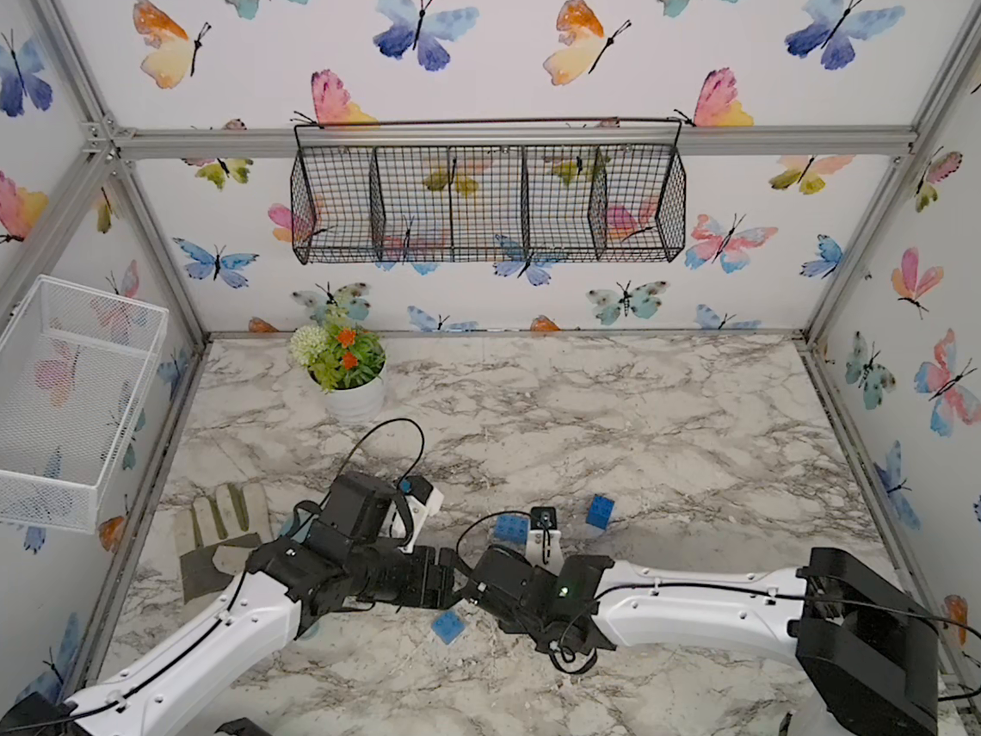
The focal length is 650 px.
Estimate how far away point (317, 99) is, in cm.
92.4
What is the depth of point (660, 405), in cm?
113.4
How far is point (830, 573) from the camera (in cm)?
47.5
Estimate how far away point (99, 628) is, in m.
0.930
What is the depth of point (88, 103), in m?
0.892
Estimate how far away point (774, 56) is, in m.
0.883
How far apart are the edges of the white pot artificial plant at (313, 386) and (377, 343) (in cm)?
11.5
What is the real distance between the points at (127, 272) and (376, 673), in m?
0.736
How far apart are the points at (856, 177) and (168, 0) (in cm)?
102.1
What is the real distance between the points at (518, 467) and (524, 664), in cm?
30.8
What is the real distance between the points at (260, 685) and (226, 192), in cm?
73.1
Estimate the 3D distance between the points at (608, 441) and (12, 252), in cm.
87.2
